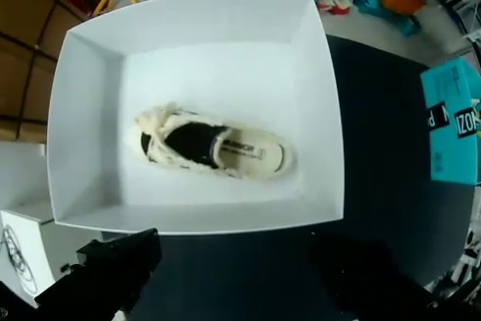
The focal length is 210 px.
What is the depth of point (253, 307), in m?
0.35
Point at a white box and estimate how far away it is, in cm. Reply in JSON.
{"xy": [230, 54], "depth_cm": 34.0}
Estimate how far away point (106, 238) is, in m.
0.34
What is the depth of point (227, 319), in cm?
34.8
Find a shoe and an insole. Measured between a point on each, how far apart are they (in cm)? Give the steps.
Shoe: pixel (171, 135), depth ≈ 27.9 cm
Insole: pixel (250, 152), depth ≈ 31.7 cm
Difference in the image plane ≈ 11.4 cm
Depth difference = 31.7 - 27.9 = 3.8 cm
Distance = √(difference in the image plane² + depth difference²) = √(11.4² + 3.8²) = 12.0 cm
